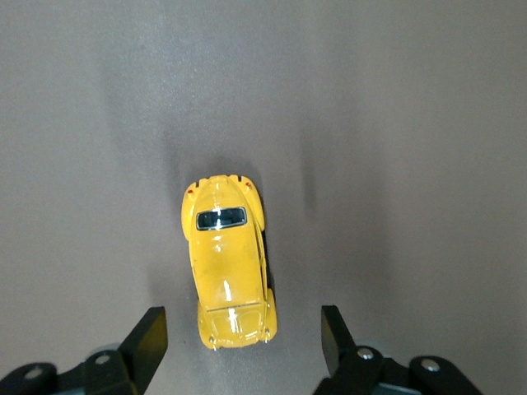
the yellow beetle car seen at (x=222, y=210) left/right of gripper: left
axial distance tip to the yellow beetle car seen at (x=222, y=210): 0.6 inches
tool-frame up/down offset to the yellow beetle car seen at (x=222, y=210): up 2.1 inches
